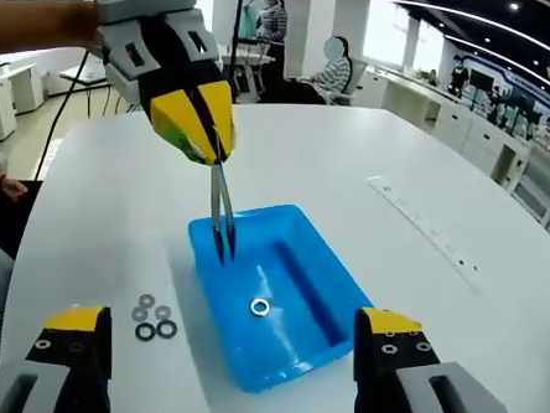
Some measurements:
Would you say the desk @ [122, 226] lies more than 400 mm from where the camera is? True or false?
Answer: false
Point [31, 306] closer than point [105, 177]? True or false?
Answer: true
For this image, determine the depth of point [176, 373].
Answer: approx. 172 mm
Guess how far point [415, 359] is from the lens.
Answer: approx. 70 mm
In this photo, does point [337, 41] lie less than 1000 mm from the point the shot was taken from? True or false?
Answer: false
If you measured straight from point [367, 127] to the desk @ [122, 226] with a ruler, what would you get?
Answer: approx. 737 mm
